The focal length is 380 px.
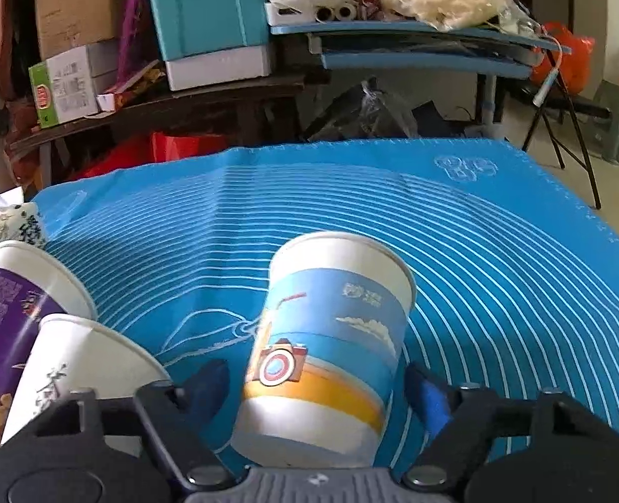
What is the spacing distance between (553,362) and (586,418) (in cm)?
11.6

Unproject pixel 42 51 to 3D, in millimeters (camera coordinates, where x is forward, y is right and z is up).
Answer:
(799, -805, 620)

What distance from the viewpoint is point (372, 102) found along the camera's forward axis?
825 millimetres

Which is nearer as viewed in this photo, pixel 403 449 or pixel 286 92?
pixel 403 449

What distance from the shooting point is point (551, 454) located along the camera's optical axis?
5.4 cm

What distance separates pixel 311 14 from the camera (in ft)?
2.37

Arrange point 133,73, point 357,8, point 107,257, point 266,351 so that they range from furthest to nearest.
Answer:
point 133,73 > point 357,8 > point 107,257 > point 266,351

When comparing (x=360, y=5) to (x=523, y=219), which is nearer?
(x=523, y=219)

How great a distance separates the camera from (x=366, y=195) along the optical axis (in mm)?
327

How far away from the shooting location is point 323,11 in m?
0.73

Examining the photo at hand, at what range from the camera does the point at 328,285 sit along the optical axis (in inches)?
5.45

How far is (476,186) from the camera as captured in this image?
1.098 ft

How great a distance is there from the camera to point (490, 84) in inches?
42.43

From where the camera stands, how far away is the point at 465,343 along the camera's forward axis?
7.19 inches

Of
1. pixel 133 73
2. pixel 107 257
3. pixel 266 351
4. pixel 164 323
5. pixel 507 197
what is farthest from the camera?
pixel 133 73

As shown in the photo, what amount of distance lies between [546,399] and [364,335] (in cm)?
6.5

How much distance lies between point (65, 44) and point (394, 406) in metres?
1.20

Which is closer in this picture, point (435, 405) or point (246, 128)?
point (435, 405)

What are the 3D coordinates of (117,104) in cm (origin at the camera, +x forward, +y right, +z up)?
(85.5, -50.9, 39.9)

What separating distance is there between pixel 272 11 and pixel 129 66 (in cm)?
42.4

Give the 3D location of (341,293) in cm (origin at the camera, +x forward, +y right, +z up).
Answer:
(13.6, 1.2, -1.5)

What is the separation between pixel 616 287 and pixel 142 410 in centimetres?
28.9

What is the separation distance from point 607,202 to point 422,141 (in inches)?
53.82
